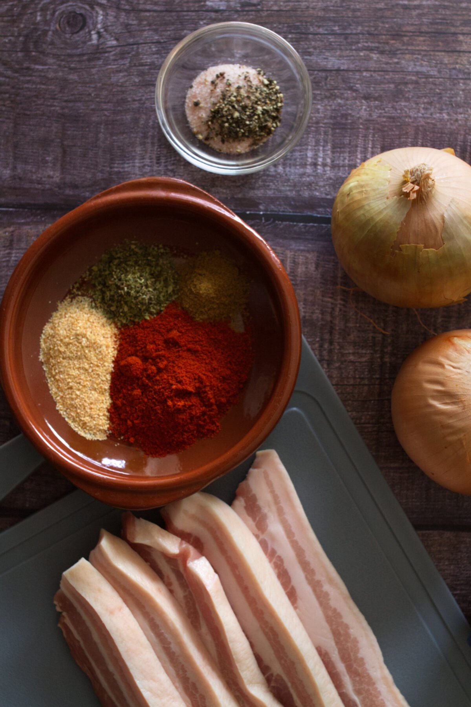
Width of the red paprika powder @ column 176, row 380 please. I need it in cm. Number only.

7.3

If you measured straight from the red paprika powder @ column 176, row 380 to the yellow spice powder @ column 81, row 365 with a ruler, what would you get in cm? Number only.

4.6

Width of the glass bowl rim @ column 233, row 165 please. I need it in cm. Number only.

7.7

Jaw opening for the small glass bowl @ column 242, row 53 in cm? Number only.

7.6

Across, is the yellow spice powder @ column 81, row 365 bigger than 4.8cm?

no

The dried green herb @ column 131, row 281 width in cm? Number only.

4.7

